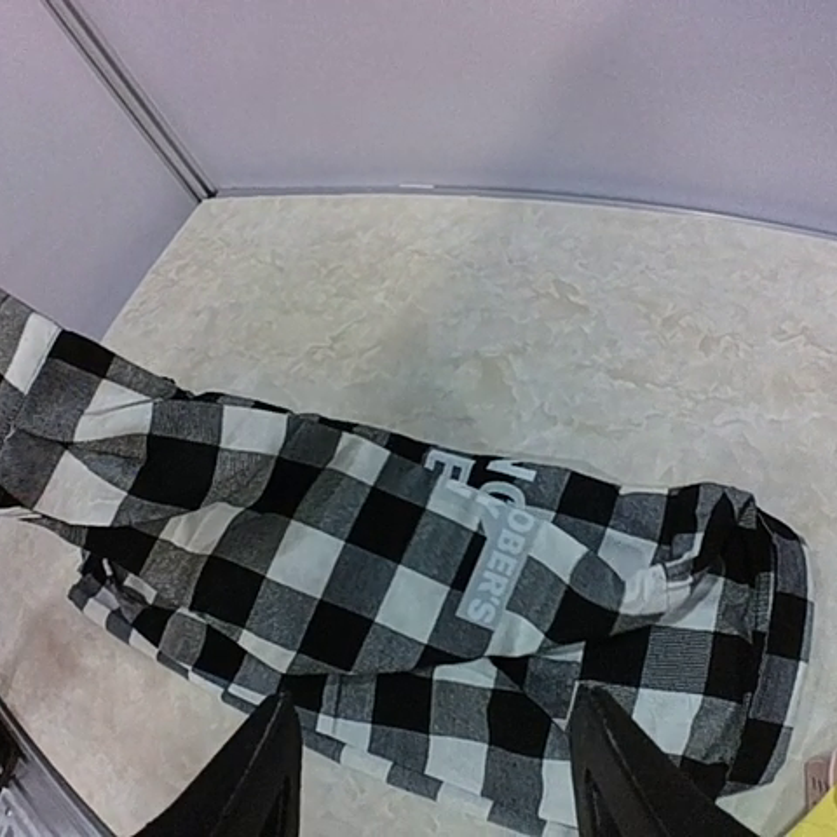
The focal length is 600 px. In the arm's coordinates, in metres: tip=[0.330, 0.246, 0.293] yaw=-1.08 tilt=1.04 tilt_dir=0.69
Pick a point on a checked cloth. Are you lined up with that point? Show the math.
Checked cloth: at (393, 558)
Going straight down, the gripper lands at: (591, 739)
Error right in the image ≈ -0.105 m
Error up in the image ≈ 0.119 m
Image right, in the arm's axes = (cos(yaw), sin(yaw)) = (cos(-1.08), sin(-1.08)) = (0.471, -0.882)
Image up, in the arm's axes = (-sin(yaw), cos(yaw)) = (0.882, 0.471)
Move = error right × image right + error up × image up = -0.105 × (0.471, -0.882) + 0.119 × (0.882, 0.471) = (0.056, 0.149) m
New position = tip + move = (0.330, 0.246) + (0.056, 0.149) = (0.386, 0.395) m
Distance to move = √(0.056² + 0.149²) = 0.159 m
Lined up (within 0.02 m)? 0.159 ≥ 0.02, so no
